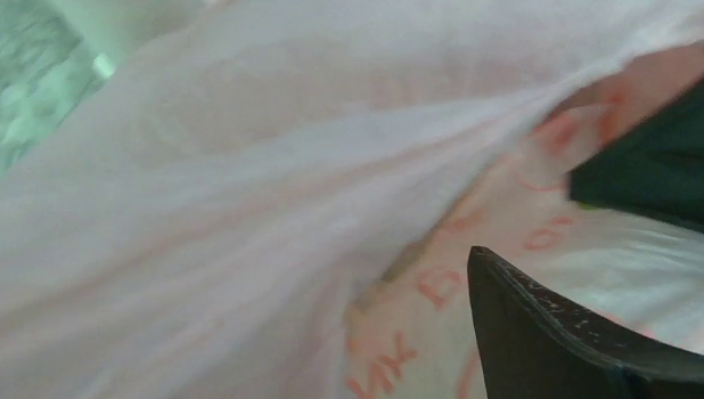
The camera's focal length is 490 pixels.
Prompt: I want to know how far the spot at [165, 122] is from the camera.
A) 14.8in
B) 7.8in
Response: B)

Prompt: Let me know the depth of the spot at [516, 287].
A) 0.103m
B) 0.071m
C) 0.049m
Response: A)

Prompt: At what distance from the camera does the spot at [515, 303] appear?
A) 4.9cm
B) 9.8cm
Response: B)

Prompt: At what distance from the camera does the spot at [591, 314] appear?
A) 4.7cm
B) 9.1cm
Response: B)

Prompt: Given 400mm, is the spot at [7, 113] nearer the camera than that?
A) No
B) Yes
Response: B)

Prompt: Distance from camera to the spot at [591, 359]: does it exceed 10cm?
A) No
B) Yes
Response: A)

